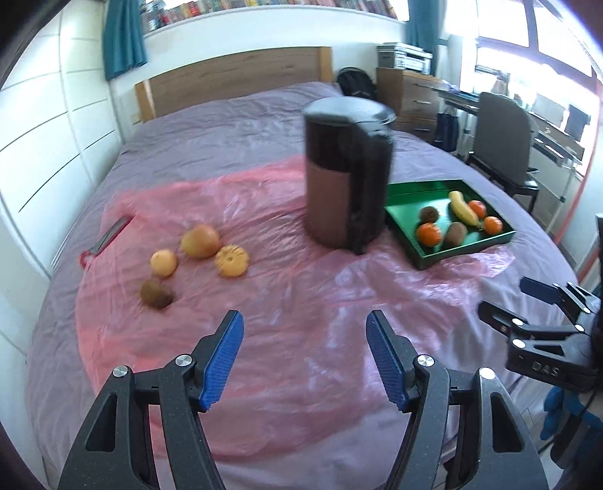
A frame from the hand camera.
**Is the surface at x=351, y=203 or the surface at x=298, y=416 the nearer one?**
surface at x=298, y=416

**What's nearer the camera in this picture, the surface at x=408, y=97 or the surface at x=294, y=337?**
surface at x=294, y=337

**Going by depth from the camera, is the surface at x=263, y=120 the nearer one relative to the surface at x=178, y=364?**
no

